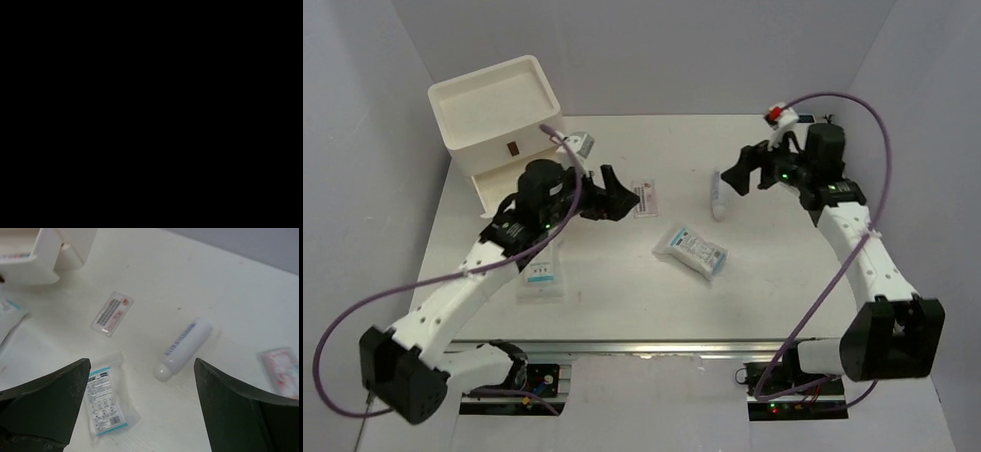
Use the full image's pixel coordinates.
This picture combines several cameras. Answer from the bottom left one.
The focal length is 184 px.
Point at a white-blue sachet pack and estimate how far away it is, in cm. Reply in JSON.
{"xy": [105, 401], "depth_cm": 35.8}
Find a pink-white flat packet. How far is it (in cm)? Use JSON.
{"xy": [112, 312], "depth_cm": 48.8}
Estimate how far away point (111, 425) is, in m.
0.347
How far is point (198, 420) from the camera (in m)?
0.359
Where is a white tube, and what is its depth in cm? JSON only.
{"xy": [184, 348], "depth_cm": 38.8}
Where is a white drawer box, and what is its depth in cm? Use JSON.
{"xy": [52, 252], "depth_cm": 44.4}
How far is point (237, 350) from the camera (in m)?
0.399
